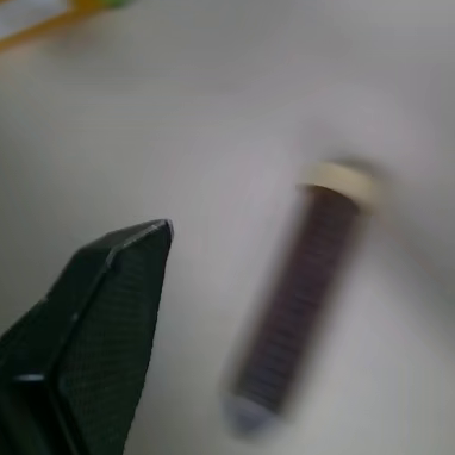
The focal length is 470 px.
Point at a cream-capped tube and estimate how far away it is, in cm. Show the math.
Location: (341, 193)
Edge pixels: (236, 428), (351, 166)
Apparent size = sqrt((351 - 236)^2 + (428 - 166)^2) = 286 px
Real size: about 11.2 cm
Depth = focal length * real size / apparent size = 470 * 11.2 / 286 = 18.4 cm
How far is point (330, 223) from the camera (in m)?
0.19
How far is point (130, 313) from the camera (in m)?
0.08
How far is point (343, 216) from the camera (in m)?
0.19
